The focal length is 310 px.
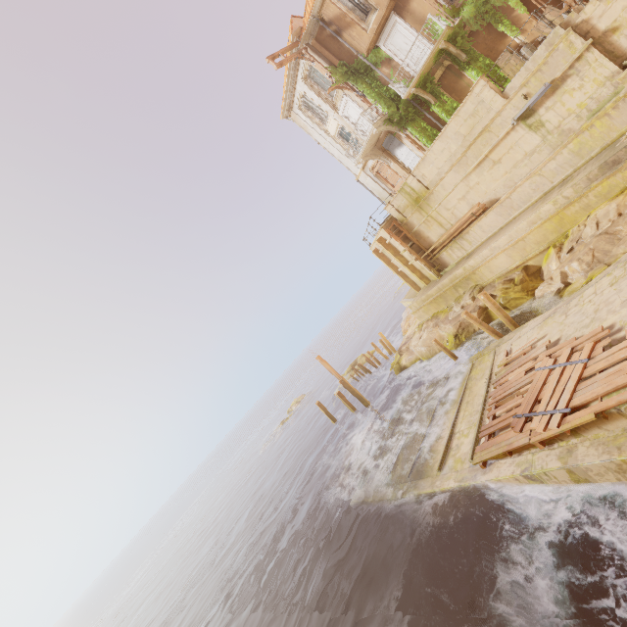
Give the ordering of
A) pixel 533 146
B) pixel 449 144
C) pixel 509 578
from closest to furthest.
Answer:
pixel 509 578 < pixel 533 146 < pixel 449 144

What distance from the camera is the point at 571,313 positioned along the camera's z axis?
1016cm

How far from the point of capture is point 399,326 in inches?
1597

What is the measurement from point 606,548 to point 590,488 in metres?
1.04

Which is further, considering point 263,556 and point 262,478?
point 262,478

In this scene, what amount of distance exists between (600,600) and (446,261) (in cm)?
1676

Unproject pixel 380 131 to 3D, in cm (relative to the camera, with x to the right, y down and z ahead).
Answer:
(442, -1197, 2064)

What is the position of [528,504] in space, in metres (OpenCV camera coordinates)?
(5.45, 4.83, 7.94)

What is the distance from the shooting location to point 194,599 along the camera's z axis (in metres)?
25.8

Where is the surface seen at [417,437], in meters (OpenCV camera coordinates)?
(4.63, 5.50, 13.91)

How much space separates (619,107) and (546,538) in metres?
14.6

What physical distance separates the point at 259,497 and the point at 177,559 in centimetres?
2445

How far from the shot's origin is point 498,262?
15.8 meters

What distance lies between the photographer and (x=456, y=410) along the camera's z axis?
12.5 m

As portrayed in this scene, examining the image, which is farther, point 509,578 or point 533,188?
point 533,188

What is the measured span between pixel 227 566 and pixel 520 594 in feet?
84.3

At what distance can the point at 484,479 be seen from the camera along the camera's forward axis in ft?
28.3

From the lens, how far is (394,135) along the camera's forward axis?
21.2 m

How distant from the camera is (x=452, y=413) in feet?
42.0

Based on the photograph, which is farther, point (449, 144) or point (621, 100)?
point (449, 144)

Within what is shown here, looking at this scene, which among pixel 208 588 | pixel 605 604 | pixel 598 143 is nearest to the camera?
pixel 605 604

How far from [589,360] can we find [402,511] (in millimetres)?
8520

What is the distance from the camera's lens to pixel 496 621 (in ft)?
22.3
